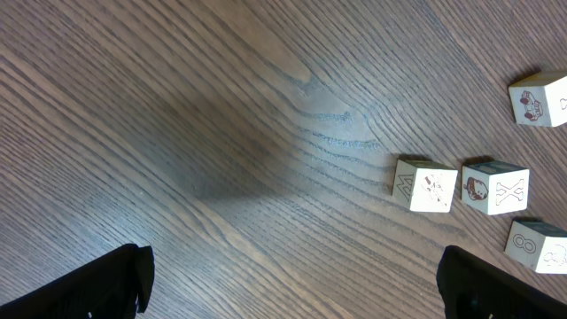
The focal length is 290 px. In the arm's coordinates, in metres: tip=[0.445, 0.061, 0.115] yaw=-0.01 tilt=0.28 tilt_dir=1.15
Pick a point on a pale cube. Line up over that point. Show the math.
Pale cube: pixel (538, 93)
Spot straight below the gripper: (265, 173)
Error right in the image ≈ 0.184 m
Error up in the image ≈ 0.060 m
Image right, in the arm's axes = (cos(yaw), sin(yaw)) = (cos(-0.01), sin(-0.01)) = (1.000, -0.010)
Image up, in the arm's axes = (-sin(yaw), cos(yaw)) = (0.010, 1.000)
Move = error right × image right + error up × image up = 0.184 × (1.000, -0.010) + 0.060 × (0.010, 1.000) = (0.185, 0.058) m
Target = tip + move = (0.445, 0.061) + (0.185, 0.058) = (0.630, 0.119) m
Length of the move = √(0.185² + 0.058²) = 0.194 m
Already lined up (within 0.02 m)? 0.194 ≥ 0.02, so no
